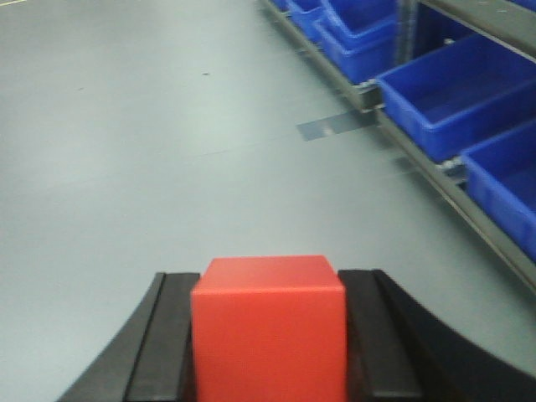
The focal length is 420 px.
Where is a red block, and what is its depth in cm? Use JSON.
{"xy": [269, 314], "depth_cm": 9.7}
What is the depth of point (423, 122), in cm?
123.8
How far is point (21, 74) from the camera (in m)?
2.726
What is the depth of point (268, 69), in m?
2.311
